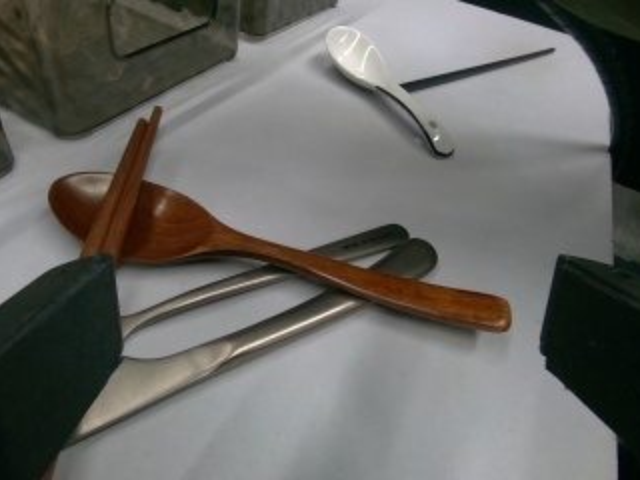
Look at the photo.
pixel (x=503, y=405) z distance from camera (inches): 6
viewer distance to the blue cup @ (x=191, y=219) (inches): Not in view
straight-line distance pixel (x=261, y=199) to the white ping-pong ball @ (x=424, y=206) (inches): Not in frame
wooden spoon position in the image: (x=199, y=235)
